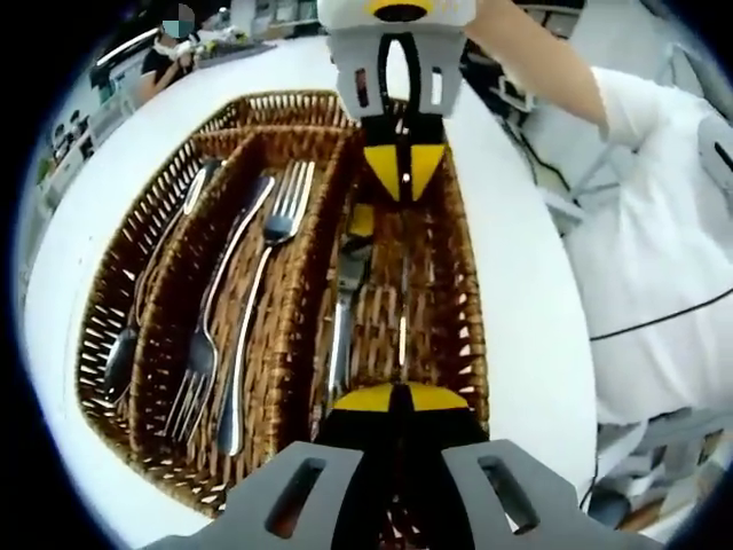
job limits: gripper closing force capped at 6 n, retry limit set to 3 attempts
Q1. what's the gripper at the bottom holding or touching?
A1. looks like a thin, shiny strip seen edge-on

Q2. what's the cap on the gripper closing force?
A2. it's capped at 6 n.

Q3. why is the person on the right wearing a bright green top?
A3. they aren't, the top they're wearing is white.

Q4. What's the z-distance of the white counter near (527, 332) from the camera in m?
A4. ~0.162 m.

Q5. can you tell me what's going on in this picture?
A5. two grippers with yellow and black tips are over a brown wicker basket with metal cutlery sorted into sections, on a white surface with a person in white standing to the right.

